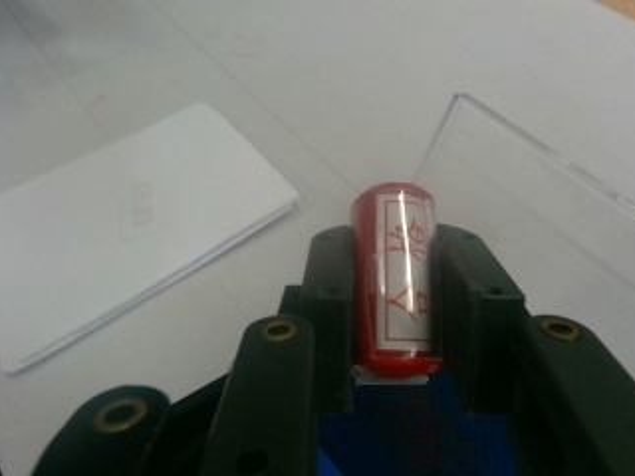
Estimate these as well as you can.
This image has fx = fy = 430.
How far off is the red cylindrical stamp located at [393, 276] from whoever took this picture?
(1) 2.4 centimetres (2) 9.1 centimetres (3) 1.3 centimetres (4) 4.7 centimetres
(2) 9.1 centimetres
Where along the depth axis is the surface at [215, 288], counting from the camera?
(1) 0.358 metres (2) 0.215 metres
(2) 0.215 metres
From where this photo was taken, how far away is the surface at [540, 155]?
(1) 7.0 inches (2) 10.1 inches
(2) 10.1 inches
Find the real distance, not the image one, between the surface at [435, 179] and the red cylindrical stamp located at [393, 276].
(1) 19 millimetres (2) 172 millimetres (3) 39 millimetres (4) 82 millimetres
(2) 172 millimetres
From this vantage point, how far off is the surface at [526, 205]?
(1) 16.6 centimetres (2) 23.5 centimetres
(2) 23.5 centimetres
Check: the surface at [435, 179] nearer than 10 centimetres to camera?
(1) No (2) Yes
(1) No
